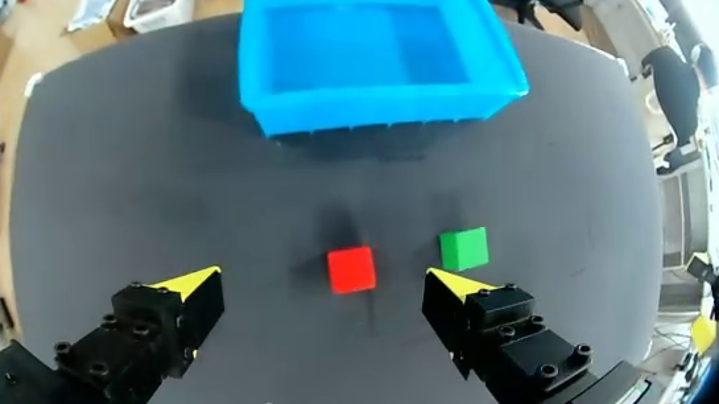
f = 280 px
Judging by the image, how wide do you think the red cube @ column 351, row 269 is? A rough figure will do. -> A grasp on the red cube @ column 351, row 269 requires a jaw opening of about 32 mm.
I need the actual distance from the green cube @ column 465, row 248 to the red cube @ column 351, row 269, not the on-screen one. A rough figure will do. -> The green cube @ column 465, row 248 and the red cube @ column 351, row 269 are 91 mm apart.
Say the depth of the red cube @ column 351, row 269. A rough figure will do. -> The depth at the red cube @ column 351, row 269 is 186 mm.
